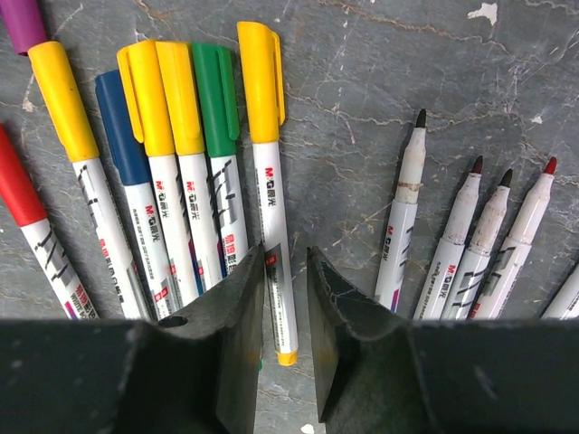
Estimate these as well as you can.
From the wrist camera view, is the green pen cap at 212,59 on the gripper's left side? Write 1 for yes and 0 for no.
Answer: 1
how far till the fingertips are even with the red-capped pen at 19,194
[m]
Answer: About 0.013 m.
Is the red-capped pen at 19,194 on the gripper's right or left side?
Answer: Going by the photo, left.
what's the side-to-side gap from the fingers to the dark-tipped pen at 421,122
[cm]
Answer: Best guess: 5.2 cm right.
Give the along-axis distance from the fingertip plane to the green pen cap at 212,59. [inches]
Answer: The green pen cap at 212,59: 1.5 in.
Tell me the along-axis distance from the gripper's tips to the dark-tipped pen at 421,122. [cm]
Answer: About 3.1 cm along the axis.
